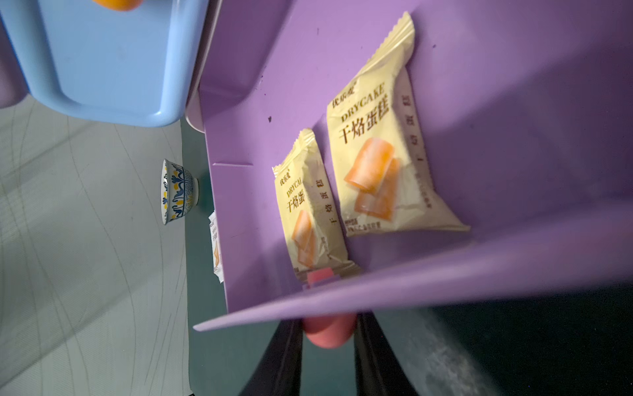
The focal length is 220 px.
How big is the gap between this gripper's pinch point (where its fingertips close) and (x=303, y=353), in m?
0.099

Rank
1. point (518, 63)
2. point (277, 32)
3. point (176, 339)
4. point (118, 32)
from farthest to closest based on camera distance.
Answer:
1. point (176, 339)
2. point (277, 32)
3. point (118, 32)
4. point (518, 63)

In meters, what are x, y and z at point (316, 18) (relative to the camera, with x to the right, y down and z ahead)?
(-0.002, -0.106, 0.143)

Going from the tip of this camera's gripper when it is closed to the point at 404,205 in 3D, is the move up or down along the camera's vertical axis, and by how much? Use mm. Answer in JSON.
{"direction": "up", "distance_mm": 47}

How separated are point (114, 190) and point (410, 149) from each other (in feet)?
2.268

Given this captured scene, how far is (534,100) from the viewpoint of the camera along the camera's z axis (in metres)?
0.070

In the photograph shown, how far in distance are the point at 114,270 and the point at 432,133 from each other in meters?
0.663

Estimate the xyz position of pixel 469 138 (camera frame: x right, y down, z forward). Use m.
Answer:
(0.057, -0.020, 0.084)

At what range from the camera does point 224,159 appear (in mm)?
184

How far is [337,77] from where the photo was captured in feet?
0.436

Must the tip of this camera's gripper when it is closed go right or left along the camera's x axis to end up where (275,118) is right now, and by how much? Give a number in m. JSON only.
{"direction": "left", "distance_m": 0.038}

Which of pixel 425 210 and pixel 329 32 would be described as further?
pixel 329 32

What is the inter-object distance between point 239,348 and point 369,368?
0.846 ft

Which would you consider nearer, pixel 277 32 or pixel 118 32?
pixel 118 32

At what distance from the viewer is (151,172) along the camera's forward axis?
0.589 m

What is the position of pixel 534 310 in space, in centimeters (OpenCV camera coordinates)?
(7.4, 3.7, 7.6)

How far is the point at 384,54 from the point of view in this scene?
9.9 cm

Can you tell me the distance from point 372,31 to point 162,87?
0.136 metres

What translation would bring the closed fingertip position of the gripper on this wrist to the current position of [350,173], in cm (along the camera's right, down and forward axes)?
(1.5, -6.0, 1.4)

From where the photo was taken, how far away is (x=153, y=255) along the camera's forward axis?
0.536 metres

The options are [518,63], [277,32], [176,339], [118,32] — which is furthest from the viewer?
[176,339]

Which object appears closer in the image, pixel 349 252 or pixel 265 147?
pixel 349 252

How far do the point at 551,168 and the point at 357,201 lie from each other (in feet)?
0.219

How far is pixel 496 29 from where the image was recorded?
7.7cm

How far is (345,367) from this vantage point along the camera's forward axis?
0.139 meters

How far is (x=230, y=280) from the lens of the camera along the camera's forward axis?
163mm

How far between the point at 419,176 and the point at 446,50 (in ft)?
0.160
